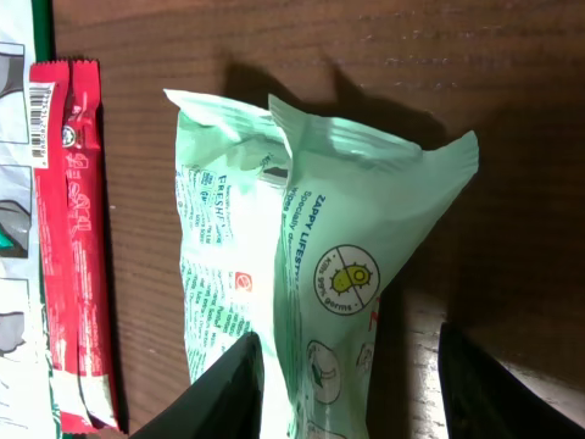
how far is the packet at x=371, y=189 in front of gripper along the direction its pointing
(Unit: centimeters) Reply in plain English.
The forward offset of the packet at x=371, y=189 from the gripper's fingertips along the gripper's pointing direction is 1.1 cm.
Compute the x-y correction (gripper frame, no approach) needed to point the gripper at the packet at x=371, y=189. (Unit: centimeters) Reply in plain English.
Aligning the claw with the packet at x=371, y=189 in the gripper frame takes 0.7 cm to the right and 4.0 cm up.
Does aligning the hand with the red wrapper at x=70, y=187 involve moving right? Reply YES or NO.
NO.
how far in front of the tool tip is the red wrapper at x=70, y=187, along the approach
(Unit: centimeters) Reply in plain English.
For the fingertips to be even with the red wrapper at x=70, y=187, the arm must advance 6.7 cm.
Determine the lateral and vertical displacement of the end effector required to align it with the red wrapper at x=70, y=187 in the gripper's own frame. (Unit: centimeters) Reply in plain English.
Aligning the claw with the red wrapper at x=70, y=187 in the end effector's frame takes 10.3 cm to the left and 2.0 cm up.
